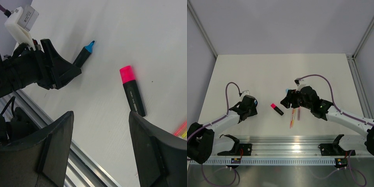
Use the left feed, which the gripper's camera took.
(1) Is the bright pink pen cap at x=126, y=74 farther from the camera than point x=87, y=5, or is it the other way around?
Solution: Point x=87, y=5
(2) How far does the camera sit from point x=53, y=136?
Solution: 8.9 centimeters
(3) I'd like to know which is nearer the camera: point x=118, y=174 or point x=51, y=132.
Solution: Point x=51, y=132
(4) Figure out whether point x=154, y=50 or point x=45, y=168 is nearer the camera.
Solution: Point x=45, y=168
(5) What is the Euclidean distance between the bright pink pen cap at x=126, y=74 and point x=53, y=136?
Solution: 23.7 centimeters
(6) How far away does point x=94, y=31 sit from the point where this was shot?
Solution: 38.3 centimeters
